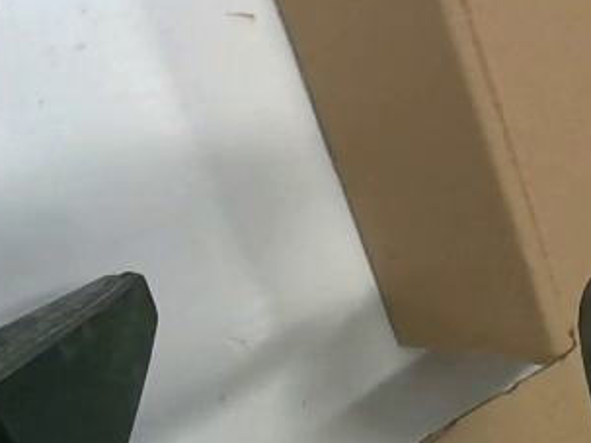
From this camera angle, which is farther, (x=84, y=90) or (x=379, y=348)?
(x=379, y=348)

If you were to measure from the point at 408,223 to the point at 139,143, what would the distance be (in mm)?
75

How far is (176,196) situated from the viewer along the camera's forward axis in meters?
0.20

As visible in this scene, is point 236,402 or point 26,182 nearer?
point 26,182

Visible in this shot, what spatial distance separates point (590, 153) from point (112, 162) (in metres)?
0.12

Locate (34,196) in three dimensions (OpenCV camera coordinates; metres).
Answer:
(-0.058, -0.006, 0.178)

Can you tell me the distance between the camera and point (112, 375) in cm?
13.3

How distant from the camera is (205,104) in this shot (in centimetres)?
20.2

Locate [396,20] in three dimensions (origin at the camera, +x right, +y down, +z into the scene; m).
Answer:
(0.025, -0.049, 0.185)

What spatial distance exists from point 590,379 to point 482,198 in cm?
6.5

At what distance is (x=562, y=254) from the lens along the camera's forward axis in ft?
0.63

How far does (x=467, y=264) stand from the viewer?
7.90 inches

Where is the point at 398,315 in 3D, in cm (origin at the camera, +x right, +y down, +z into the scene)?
(3.1, 2.8, 23.0)

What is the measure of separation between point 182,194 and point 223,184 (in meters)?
0.01

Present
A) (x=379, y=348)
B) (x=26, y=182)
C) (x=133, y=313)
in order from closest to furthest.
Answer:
(x=133, y=313), (x=26, y=182), (x=379, y=348)

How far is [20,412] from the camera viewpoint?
102 millimetres

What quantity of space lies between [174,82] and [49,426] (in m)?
0.11

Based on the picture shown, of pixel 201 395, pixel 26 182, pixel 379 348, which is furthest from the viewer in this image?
pixel 379 348

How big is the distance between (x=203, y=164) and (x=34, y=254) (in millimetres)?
47

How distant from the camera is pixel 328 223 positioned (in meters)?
0.22

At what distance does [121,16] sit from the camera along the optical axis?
0.19 meters

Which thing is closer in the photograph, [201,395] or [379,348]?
[201,395]

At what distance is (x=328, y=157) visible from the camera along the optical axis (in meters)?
0.22
